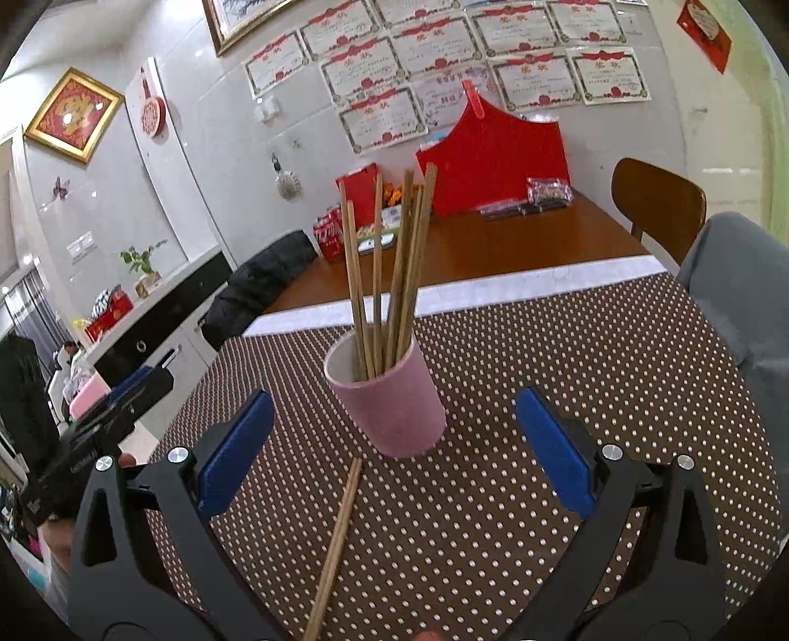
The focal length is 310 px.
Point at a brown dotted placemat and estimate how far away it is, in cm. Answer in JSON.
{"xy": [456, 535], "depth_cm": 18.4}
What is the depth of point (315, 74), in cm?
83.1
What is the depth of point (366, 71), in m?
0.803
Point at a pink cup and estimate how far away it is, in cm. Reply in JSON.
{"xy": [398, 408], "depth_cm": 23.1}
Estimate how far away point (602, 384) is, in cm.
24.4
